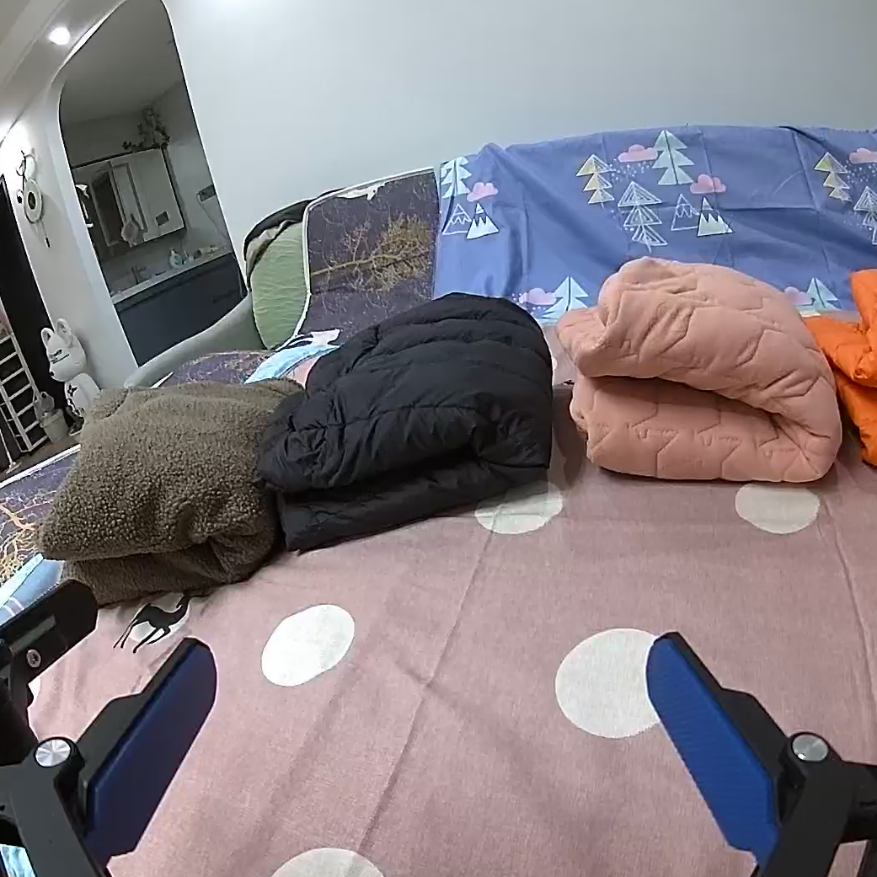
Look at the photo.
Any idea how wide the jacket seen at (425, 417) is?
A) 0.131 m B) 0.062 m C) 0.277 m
C
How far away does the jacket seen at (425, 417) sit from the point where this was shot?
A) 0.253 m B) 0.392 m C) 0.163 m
B
